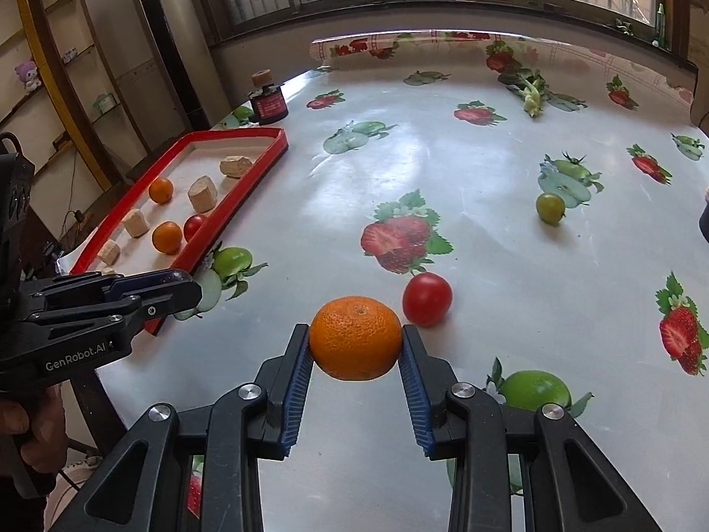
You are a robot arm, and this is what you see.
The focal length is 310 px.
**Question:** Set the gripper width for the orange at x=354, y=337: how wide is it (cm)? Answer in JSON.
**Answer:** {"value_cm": 3.4}

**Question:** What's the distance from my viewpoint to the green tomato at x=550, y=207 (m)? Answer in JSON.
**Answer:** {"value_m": 0.220}

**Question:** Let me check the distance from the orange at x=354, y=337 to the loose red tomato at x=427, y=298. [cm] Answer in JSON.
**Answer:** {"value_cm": 9.0}

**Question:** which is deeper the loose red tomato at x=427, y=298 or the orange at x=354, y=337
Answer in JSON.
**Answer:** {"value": "loose red tomato"}

